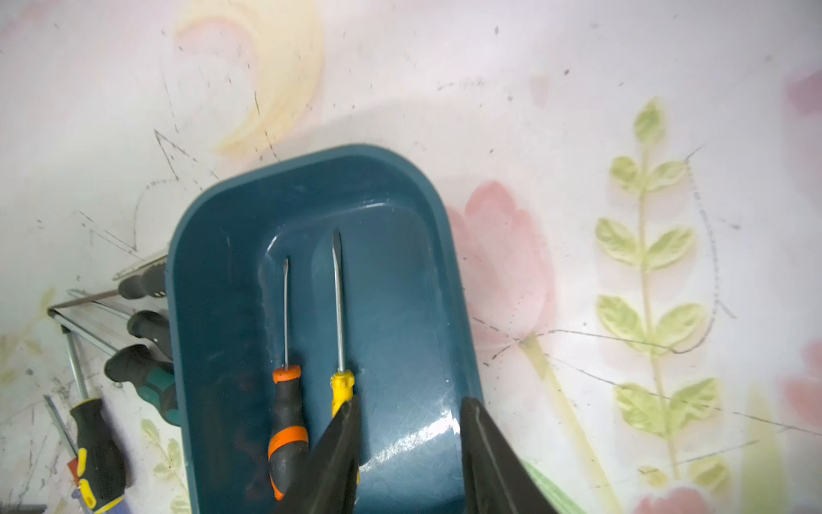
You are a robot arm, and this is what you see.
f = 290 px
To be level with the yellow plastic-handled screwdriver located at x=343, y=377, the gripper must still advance 8.0 cm.
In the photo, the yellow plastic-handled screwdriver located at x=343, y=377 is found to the left of the gripper.
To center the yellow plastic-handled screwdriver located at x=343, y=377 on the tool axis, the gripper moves 4.5 cm left and 7.4 cm down.
